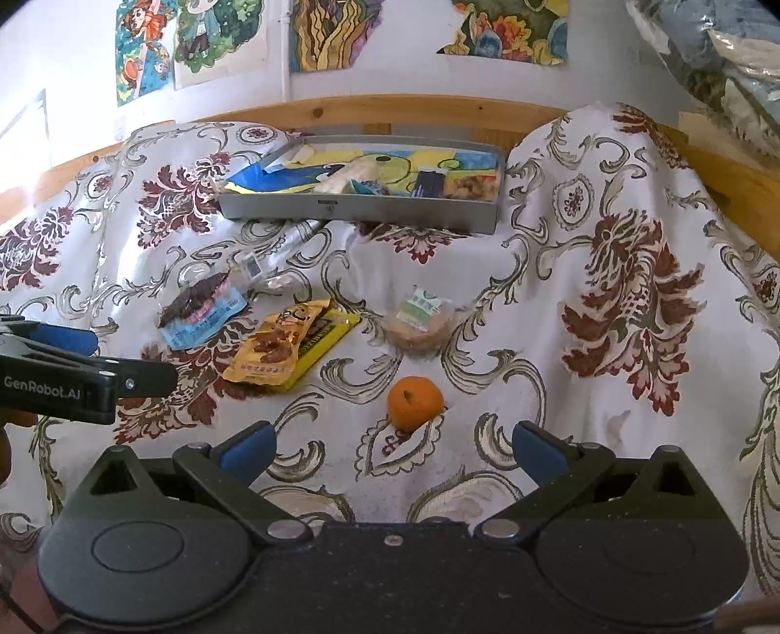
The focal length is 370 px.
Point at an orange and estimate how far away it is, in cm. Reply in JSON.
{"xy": [415, 402], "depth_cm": 22.0}
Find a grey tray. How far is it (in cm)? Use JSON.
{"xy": [360, 211], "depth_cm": 37.8}
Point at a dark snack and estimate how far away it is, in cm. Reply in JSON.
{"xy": [201, 309], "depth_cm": 32.3}
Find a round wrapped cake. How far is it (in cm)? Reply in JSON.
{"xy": [420, 320], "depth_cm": 28.0}
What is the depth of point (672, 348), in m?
0.179
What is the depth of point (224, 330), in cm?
32.4
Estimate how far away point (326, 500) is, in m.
0.173
